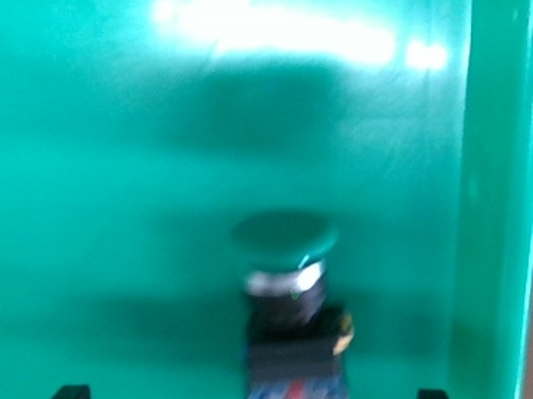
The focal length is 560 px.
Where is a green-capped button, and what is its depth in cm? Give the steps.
Pixel: (278, 241)
Opposite edges: (235, 241), (334, 241)
Span in the image = 334 - 235 = 99 px
Physical span: about 3.8 cm
Depth = focal length * physical span / span in the image = 560 * 3.8 / 99 = 21.5 cm
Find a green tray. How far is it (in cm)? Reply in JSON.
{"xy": [101, 58], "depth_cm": 19.8}
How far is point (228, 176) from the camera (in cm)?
20.8
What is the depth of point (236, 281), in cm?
21.8
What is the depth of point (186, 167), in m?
0.21
